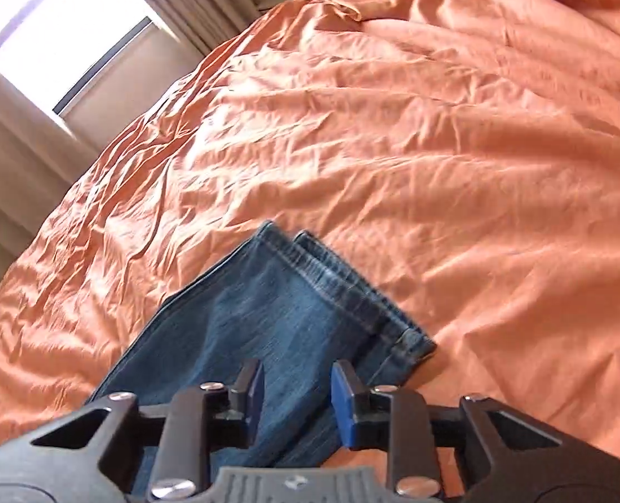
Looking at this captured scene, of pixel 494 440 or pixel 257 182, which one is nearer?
pixel 494 440

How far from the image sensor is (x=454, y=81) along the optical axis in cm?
34.3

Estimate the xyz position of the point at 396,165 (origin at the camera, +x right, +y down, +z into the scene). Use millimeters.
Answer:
(68, -67, 319)

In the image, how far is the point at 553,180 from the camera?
234 mm

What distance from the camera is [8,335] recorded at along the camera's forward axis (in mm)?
671

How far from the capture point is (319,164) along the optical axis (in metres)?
0.382

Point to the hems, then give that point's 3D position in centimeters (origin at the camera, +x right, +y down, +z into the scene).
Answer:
[358,301], at (3.2, 3.3, 27.5)

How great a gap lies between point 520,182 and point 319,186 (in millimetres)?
174

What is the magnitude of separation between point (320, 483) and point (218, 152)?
522mm

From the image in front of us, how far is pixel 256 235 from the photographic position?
35.8 centimetres

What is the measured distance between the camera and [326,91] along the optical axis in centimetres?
43.4

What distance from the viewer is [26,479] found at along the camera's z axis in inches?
1.88

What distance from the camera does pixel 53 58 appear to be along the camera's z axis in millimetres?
1400

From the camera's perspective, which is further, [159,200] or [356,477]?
[159,200]

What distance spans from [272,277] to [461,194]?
0.155m

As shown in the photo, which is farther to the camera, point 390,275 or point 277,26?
point 277,26

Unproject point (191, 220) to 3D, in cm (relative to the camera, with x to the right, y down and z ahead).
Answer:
(-14.0, -3.7, 48.5)

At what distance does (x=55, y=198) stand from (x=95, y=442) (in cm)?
172.7
